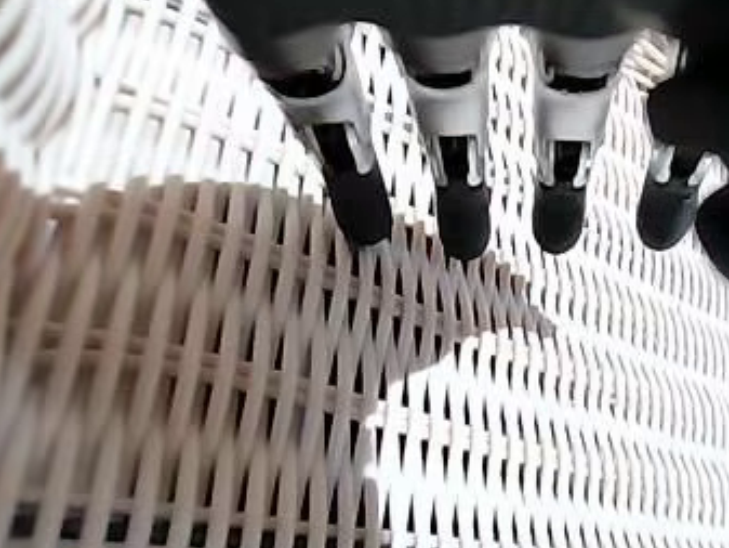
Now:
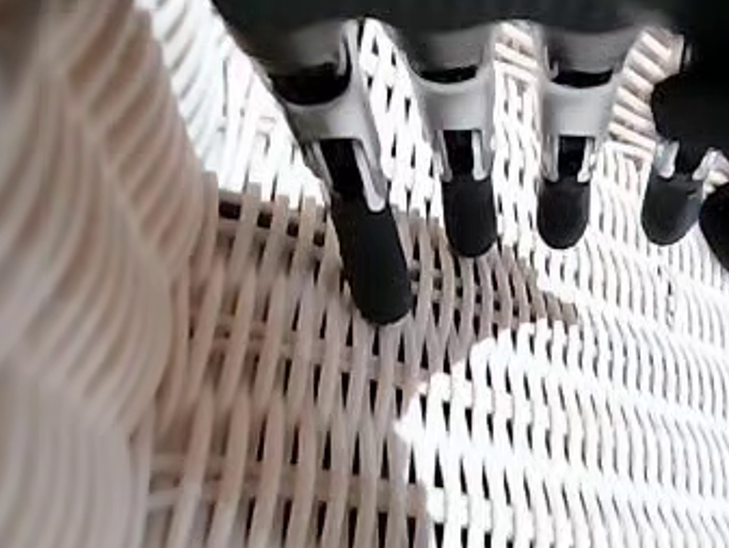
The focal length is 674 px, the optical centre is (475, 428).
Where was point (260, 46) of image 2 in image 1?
on the gripper
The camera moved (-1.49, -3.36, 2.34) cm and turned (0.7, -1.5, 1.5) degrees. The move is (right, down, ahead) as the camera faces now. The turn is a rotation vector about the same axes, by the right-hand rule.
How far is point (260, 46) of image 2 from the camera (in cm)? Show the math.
Same point in image 1: it moves with the camera, so can't triangulate
Depth ≈ 9.4 cm
